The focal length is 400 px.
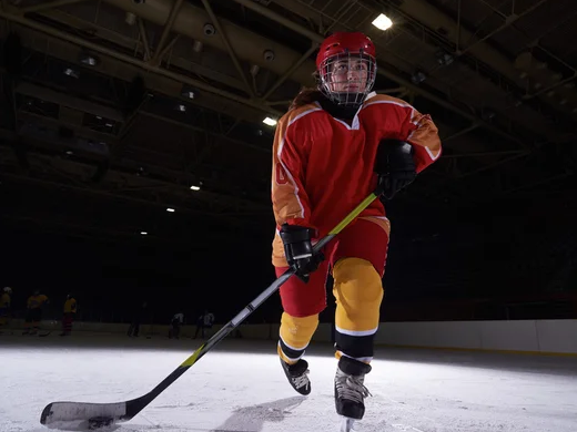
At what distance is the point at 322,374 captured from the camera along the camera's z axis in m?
3.22

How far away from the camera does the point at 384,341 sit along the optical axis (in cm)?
1132

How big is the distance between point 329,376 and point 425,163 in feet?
6.69

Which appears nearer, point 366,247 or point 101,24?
point 366,247

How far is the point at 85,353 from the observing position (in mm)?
4612

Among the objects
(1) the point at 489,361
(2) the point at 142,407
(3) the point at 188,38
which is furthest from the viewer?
(3) the point at 188,38

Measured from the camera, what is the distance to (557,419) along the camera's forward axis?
5.29 feet

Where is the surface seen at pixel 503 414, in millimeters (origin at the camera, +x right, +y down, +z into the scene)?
(875, 813, 1679)

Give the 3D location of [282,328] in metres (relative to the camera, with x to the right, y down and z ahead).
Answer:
(-0.03, 0.57, 2.04)

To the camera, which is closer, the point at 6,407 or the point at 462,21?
the point at 6,407

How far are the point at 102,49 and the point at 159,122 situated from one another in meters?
2.78

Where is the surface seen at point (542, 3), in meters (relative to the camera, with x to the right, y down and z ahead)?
(3.38, -2.83, 5.50)

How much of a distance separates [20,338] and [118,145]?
4.58m

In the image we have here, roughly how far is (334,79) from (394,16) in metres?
4.88

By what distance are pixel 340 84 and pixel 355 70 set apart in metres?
0.09

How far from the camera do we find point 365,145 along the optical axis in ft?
5.71

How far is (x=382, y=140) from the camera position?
1.73 meters

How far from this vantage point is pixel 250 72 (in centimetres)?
719

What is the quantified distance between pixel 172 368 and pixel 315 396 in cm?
183

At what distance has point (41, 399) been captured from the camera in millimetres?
1698

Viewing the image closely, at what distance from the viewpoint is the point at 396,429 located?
138cm

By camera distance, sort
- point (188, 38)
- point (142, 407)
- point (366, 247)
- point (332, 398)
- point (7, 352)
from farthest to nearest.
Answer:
1. point (188, 38)
2. point (7, 352)
3. point (332, 398)
4. point (366, 247)
5. point (142, 407)

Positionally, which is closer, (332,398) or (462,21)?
(332,398)
